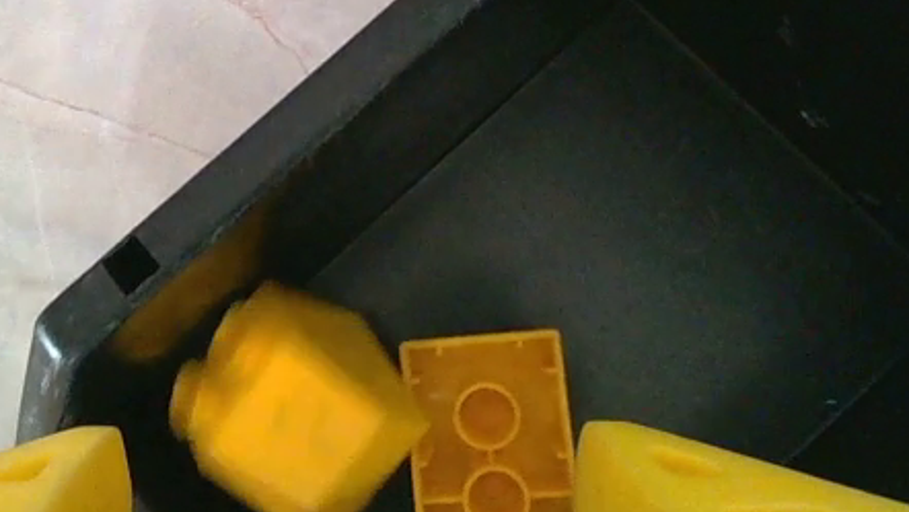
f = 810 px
**Which side of the image should the black bin @ (677, 124) move toward to become horizontally centred?**
left

**In camera terms, the target is the yellow lego @ (297, 416): what left/right, up/down and forward/back move should the black bin @ (677, 124) make to get there? Measure in mm. A rough figure will do.**
86 to the left / 56 down / 36 back

**Based on the image, is the yellow lego @ (297, 416) more than 62 millimeters across? Write 1 for yes and 0 for no.**
0

